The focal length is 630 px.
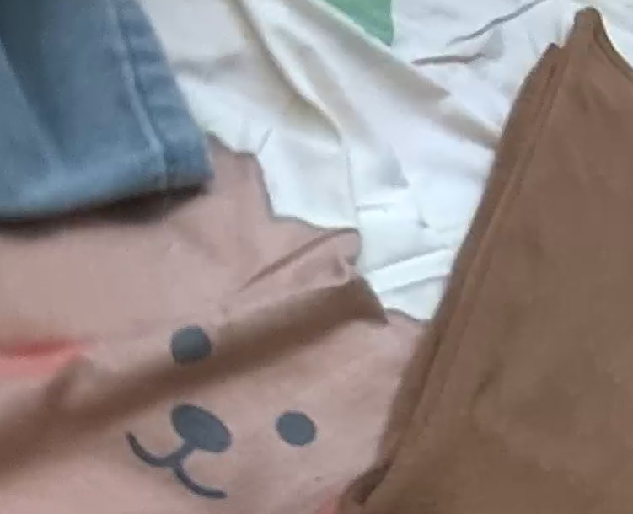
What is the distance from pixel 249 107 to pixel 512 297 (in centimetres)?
12.0

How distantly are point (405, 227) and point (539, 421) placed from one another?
0.08 metres

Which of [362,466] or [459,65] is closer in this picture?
[362,466]

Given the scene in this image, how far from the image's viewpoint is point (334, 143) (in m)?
0.23

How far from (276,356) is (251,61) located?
126 millimetres

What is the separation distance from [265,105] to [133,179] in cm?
6.9

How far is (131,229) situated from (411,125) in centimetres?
12.8

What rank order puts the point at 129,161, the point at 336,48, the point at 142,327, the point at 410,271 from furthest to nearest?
1. the point at 336,48
2. the point at 410,271
3. the point at 129,161
4. the point at 142,327

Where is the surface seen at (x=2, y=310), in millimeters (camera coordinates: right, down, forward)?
(-85, 11, 151)

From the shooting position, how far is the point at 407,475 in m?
0.16

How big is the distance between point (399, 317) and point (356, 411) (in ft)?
0.12

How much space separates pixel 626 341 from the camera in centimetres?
23.4

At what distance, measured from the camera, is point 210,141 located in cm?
21.3

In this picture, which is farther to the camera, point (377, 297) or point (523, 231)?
point (523, 231)

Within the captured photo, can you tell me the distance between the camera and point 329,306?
18.6 centimetres

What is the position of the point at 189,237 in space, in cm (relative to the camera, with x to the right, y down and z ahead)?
(-3.9, -0.7, 18.9)

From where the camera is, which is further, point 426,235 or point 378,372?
point 426,235

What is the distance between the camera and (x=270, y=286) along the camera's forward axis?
0.18 metres

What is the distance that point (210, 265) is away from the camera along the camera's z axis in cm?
18.5

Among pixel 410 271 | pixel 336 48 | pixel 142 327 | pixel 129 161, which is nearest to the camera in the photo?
pixel 142 327

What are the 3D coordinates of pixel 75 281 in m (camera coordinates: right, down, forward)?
(-0.068, 0.004, 0.165)

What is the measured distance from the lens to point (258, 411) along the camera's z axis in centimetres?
16.5

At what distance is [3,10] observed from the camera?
0.18 meters
